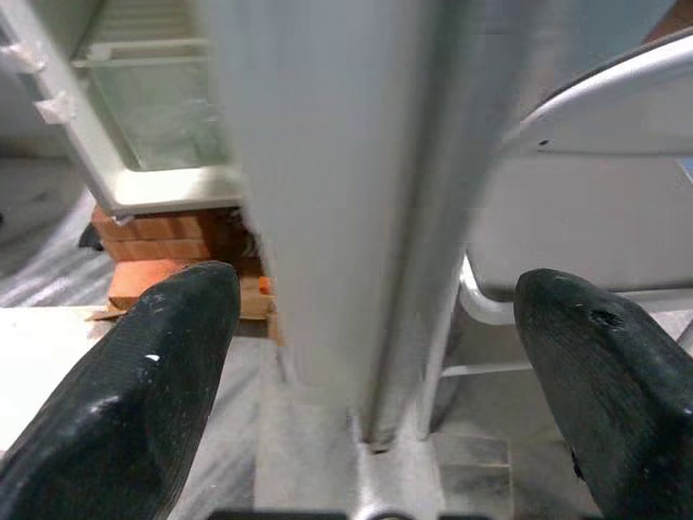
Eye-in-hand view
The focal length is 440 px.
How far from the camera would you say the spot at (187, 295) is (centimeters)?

7.6 cm

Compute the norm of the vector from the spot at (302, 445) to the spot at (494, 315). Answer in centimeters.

44.3 cm

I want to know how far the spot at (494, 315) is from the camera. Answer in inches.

19.1 in

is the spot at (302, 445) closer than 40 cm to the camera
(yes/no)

no

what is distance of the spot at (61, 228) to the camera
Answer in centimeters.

102.9 cm

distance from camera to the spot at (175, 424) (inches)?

2.6 in

